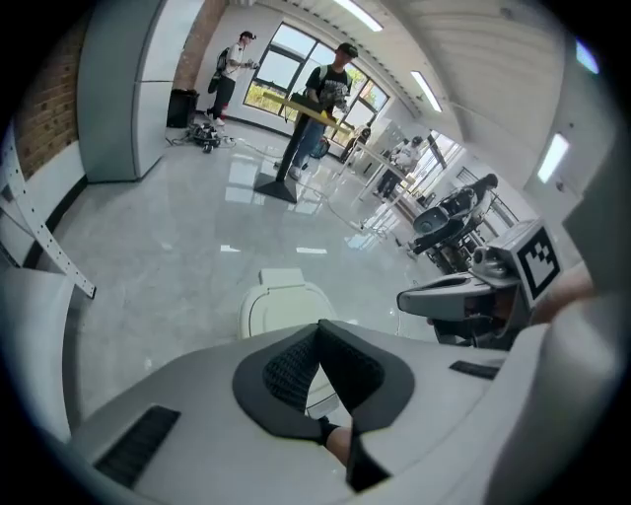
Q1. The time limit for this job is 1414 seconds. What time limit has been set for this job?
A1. The time limit is 1414 seconds.

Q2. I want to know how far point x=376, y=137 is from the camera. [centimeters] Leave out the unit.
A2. 345.5

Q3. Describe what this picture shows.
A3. A wide-angle view from a gripper shows a bright room with a glossy floor, several people standing at the far side, large windows and a tall grey cabinet-like unit on the left.

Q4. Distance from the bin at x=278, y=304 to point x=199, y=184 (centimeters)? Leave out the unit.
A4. 115.0

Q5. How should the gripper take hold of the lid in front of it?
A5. Gently, by its protruding edge tab.

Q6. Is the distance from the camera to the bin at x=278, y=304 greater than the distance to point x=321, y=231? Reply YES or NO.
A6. NO

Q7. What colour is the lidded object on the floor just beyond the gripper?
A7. It is a cream or off-white colour.

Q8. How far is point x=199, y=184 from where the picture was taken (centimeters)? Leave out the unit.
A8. 87.5

